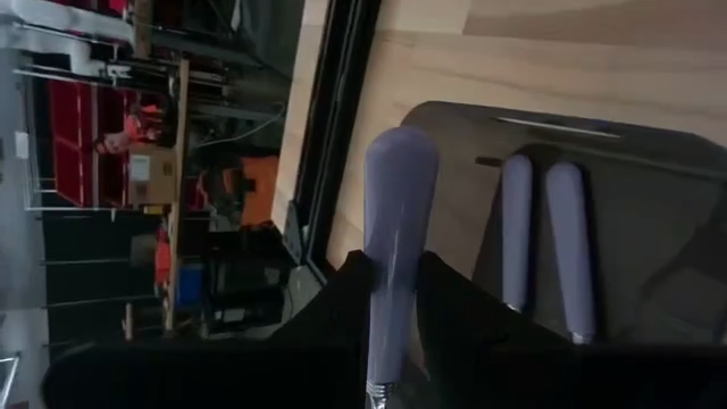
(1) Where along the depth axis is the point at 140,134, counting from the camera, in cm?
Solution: 211.2 centimeters
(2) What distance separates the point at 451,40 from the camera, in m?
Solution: 0.266 meters
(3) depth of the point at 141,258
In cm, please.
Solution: 263.0 centimeters
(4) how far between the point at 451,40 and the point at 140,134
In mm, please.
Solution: 2318 millimeters
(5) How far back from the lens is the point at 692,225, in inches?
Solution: 6.0 inches
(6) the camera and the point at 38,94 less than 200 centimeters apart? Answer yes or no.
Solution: no
